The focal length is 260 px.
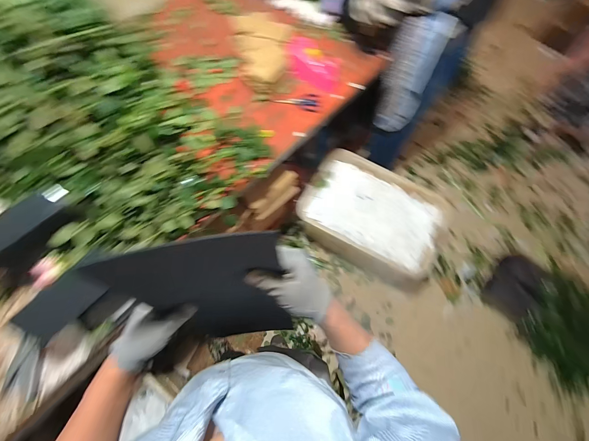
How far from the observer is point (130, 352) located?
37.7 cm

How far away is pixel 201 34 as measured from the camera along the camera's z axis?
44.32 inches

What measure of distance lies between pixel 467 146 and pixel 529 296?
1111mm

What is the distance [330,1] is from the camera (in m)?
1.076

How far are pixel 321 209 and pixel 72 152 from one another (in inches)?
41.43

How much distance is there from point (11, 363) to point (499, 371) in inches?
79.60

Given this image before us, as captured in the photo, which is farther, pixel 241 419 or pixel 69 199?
pixel 69 199

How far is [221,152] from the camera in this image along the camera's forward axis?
809 mm

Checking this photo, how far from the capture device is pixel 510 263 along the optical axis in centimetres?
152.7

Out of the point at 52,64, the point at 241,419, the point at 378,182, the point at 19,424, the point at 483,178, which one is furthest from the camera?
the point at 483,178

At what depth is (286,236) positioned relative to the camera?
1579 millimetres

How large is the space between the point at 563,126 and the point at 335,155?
183.2 centimetres

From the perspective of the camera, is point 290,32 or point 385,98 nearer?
point 290,32

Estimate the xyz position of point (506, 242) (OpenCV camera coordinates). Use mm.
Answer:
(1348, 136, 1663)

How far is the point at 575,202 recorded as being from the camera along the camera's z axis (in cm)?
185.7

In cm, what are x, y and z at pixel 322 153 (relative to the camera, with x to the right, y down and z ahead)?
(14.9, -37.0, 143.3)

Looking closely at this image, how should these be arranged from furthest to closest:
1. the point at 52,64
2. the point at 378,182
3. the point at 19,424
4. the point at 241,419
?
the point at 378,182 → the point at 52,64 → the point at 19,424 → the point at 241,419

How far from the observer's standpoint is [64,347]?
62.4 cm

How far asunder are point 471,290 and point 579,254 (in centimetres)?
89.0

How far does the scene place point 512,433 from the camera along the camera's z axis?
4.415 ft

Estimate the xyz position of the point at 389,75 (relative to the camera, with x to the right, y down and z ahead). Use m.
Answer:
(0.411, -0.630, 1.134)

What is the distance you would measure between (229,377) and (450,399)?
155.4cm

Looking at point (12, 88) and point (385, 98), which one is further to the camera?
point (385, 98)
